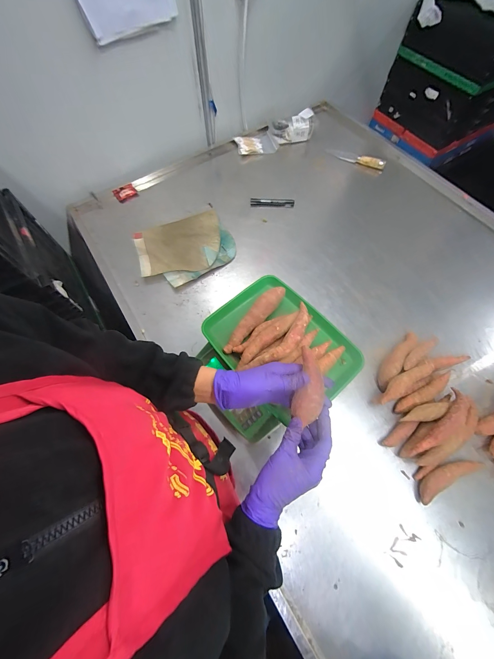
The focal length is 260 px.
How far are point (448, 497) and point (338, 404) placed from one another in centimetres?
26.1

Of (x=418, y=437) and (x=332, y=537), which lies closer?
(x=332, y=537)

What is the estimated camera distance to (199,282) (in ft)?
2.44

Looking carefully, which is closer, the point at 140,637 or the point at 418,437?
the point at 140,637

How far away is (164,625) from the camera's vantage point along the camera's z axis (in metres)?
0.17

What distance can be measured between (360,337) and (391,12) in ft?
4.94

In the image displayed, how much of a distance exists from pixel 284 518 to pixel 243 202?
2.891 feet

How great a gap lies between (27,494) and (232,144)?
1.14 meters

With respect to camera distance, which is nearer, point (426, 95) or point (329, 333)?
point (329, 333)

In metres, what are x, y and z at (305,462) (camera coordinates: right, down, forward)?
(0.079, 0.180, 0.353)

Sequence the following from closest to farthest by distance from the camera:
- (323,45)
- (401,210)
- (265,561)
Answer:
(265,561) < (401,210) < (323,45)

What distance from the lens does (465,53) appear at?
3.352 ft

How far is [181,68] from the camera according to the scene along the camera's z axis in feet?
2.49

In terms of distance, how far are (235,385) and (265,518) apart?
17.2 cm

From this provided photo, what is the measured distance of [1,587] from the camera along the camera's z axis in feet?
0.41

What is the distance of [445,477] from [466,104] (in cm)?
139.0

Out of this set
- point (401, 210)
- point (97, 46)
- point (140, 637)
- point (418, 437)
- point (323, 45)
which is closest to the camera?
point (140, 637)

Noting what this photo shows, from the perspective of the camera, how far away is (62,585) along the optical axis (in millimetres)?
139

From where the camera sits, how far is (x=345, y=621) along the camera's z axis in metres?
0.44

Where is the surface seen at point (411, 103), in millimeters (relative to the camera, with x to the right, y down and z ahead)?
(732, -1007, 1221)

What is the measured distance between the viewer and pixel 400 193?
97.9cm

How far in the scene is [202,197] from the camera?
0.87 metres

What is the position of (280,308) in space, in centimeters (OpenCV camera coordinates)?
(7.4, -4.6, 59.0)
